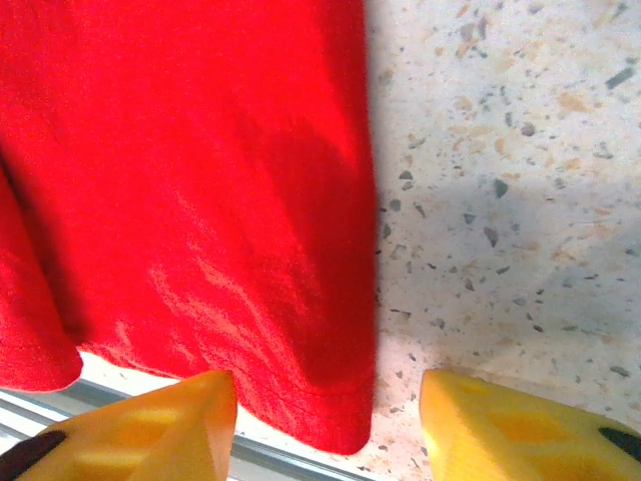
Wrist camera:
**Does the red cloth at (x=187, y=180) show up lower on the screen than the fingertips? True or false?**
false

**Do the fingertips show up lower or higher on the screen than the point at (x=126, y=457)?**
higher

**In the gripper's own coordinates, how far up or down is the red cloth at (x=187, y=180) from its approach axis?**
up: 4.3 centimeters

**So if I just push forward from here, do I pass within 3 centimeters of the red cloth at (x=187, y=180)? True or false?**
false

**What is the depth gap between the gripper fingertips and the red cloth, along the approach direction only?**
2.8 centimeters

